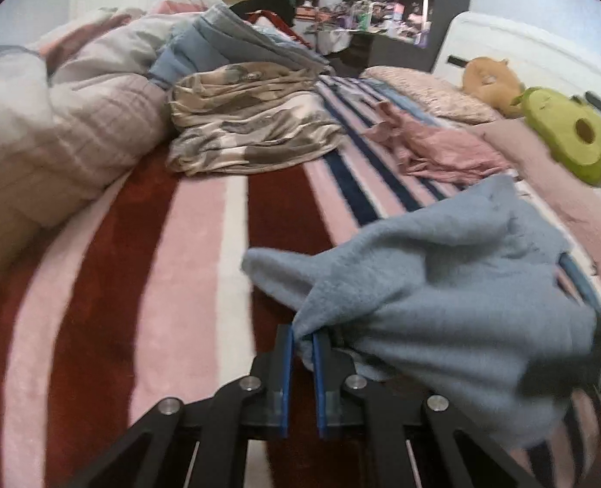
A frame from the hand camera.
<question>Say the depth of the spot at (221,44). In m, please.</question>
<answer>0.290 m</answer>
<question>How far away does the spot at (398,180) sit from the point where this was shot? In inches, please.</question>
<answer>13.5 in</answer>
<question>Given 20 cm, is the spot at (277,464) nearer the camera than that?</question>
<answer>yes</answer>
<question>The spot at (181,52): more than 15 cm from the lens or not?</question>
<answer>yes</answer>
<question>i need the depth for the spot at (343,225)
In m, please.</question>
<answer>0.250 m</answer>
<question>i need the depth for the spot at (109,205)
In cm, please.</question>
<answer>22.5 cm</answer>
